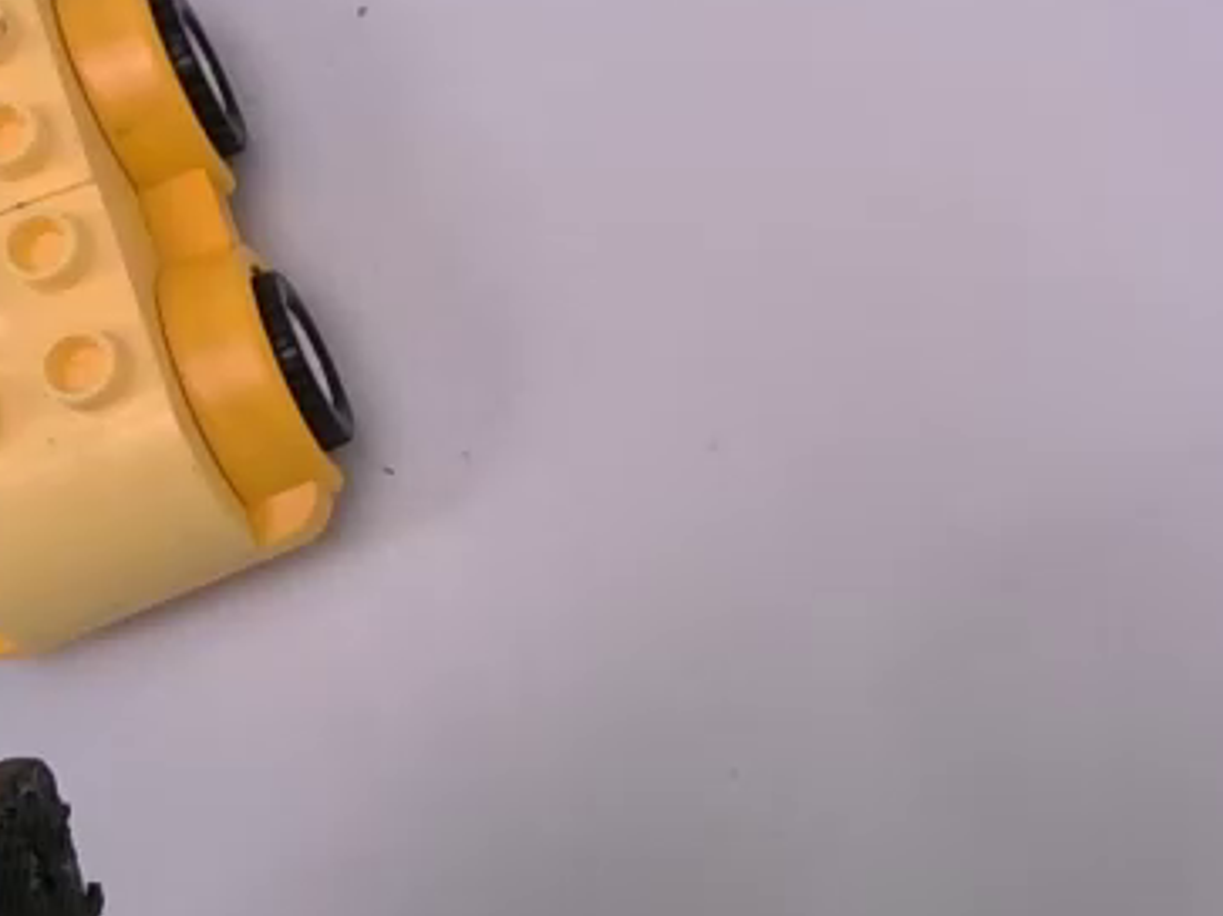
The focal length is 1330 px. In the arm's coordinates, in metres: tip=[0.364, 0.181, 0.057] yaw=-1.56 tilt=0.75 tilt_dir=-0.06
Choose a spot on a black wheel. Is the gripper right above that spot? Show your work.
Black wheel: pixel (294, 345)
Spot straight below the gripper: (678, 789)
Offset right in the image ≈ -0.049 m
Offset up in the image ≈ 0.055 m
Image right, in the arm's axes = (cos(yaw), sin(yaw)) = (cos(-1.56), sin(-1.56)) = (0.011, -1.000)
Image up, in the arm's axes = (-sin(yaw), cos(yaw)) = (1.000, 0.011)
Move = offset right × image right + offset up × image up = -0.049 × (0.011, -1.000) + 0.055 × (1.000, 0.011) = (0.054, 0.050) m
Target = tip + move = (0.364, 0.181) + (0.054, 0.050) = (0.418, 0.231) m
Distance to move = √(0.054² + 0.050²) = 0.074 m
Lined up (within 0.02 m)? 0.074 ≥ 0.02, so no
